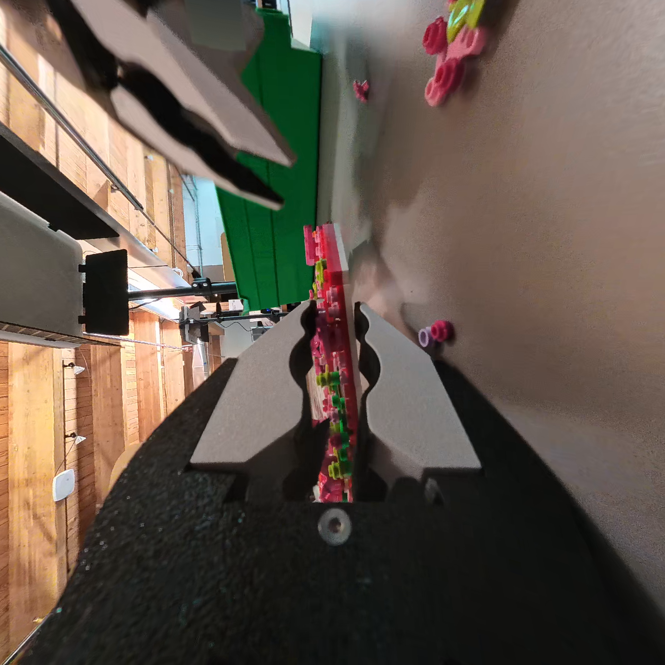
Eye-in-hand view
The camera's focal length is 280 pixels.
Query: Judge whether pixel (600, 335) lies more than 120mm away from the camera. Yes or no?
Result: no
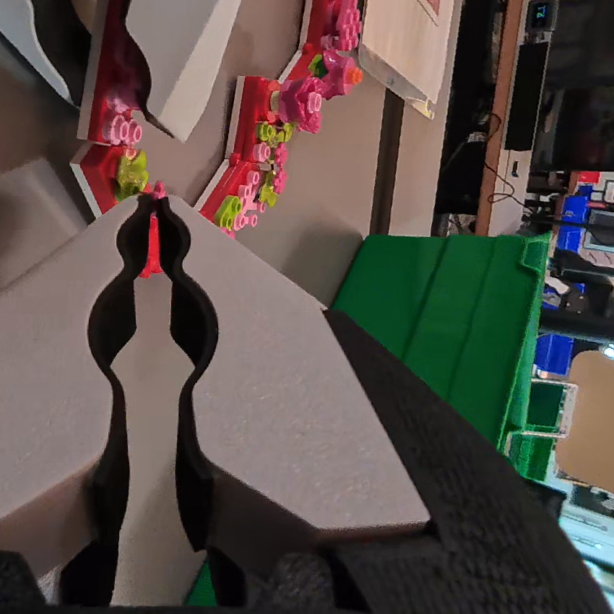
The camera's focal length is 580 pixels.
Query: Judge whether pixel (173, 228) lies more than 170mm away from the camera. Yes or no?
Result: no
